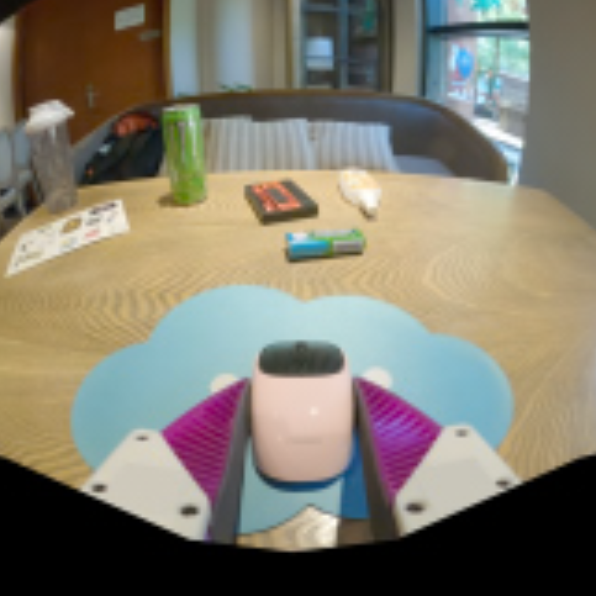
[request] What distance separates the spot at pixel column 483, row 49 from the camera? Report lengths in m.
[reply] About 1.214 m.
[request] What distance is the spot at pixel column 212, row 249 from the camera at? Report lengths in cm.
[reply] About 35.9 cm.
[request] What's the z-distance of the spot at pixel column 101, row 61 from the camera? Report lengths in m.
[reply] About 2.040 m.
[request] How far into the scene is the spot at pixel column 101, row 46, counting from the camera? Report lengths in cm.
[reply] About 193.9 cm.
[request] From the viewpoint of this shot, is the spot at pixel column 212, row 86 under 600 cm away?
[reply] Yes.
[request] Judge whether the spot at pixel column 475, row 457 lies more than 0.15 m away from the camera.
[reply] No.
